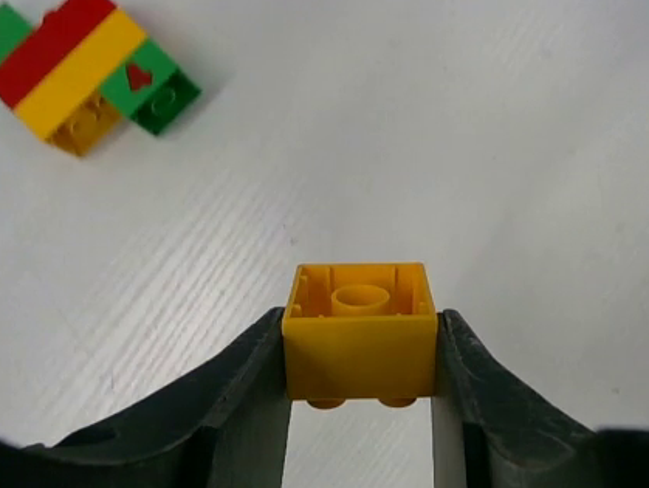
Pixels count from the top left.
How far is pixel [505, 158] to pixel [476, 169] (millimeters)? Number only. 14
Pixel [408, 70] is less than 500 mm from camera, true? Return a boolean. true
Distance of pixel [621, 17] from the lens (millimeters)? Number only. 268
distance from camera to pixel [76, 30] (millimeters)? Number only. 266
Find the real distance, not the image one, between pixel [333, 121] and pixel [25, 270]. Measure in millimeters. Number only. 157
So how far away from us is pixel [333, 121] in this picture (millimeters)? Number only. 279
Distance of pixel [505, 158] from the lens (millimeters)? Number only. 268
